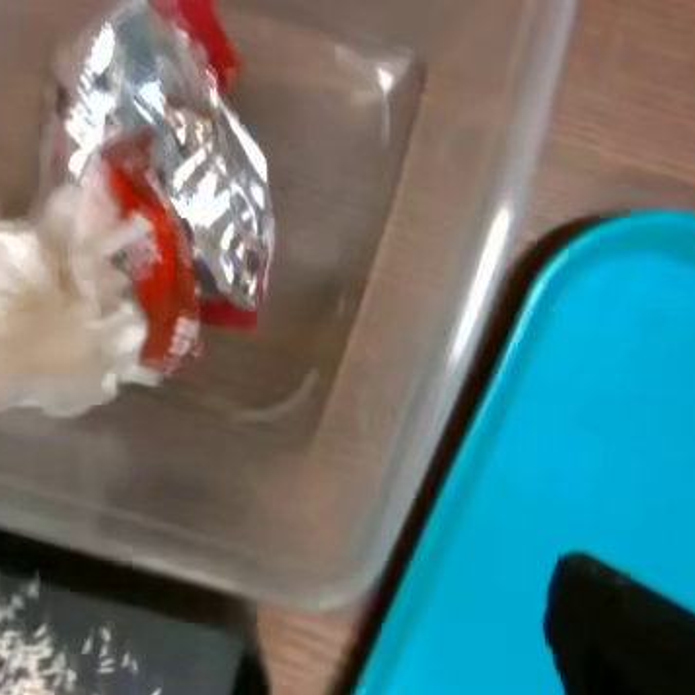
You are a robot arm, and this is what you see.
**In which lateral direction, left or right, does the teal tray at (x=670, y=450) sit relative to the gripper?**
right

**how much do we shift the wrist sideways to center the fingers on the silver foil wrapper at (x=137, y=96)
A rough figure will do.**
4 cm left

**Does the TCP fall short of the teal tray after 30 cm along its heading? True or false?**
false

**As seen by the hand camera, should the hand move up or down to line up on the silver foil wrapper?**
up

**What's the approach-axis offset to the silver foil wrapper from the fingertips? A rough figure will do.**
15 cm

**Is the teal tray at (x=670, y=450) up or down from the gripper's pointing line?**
down

